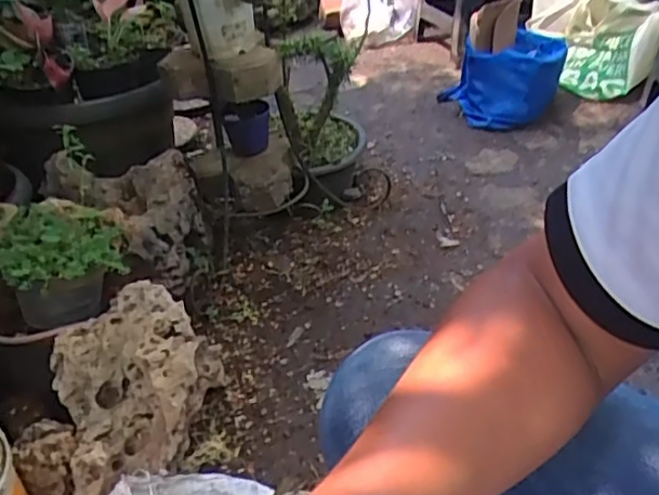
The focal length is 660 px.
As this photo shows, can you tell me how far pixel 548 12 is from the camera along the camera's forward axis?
6.362 feet

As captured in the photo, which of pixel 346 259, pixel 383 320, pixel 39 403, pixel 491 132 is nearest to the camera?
pixel 39 403

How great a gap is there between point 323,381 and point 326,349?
0.220 ft

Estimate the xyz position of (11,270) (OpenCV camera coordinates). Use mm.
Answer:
(-368, 26, 763)

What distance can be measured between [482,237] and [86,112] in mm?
792

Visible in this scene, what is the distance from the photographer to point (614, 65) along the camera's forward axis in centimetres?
185.0

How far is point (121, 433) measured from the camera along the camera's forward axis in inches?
29.91

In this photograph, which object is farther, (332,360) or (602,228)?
(332,360)

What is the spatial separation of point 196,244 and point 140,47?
38.1 centimetres

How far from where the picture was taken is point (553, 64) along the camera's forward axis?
5.835ft

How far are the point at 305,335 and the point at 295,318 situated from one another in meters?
0.052

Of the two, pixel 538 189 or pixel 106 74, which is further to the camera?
pixel 538 189

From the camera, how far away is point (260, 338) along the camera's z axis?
3.608ft

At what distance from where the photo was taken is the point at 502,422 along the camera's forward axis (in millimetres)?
324

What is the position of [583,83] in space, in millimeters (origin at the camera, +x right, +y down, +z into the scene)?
(729, -468, 1877)

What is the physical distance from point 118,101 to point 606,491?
3.352 feet

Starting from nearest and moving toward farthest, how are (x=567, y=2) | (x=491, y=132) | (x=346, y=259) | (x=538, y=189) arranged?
(x=346, y=259) → (x=538, y=189) → (x=491, y=132) → (x=567, y=2)

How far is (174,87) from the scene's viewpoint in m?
1.122

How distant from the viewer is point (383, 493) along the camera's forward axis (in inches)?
10.27

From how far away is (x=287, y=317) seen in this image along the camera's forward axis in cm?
114.5

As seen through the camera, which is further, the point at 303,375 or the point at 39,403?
the point at 303,375

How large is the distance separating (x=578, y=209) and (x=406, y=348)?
146 mm

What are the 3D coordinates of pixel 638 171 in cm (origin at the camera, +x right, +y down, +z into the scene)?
(15.3, -3.8, 32.4)
